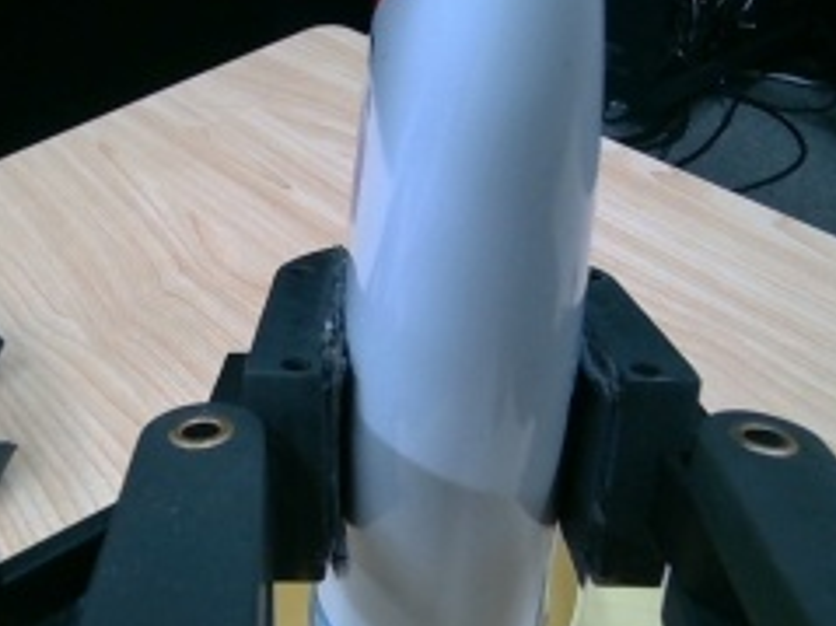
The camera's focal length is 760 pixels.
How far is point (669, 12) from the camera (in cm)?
148.9
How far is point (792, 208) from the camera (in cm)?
146.3
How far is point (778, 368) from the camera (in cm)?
34.3
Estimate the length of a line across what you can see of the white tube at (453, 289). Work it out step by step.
True size ≈ 2.3 cm
Edges: (350, 279), (583, 303)
Size in the image = sqrt((583 - 350)^2 + (303 - 279)^2) = 234 px
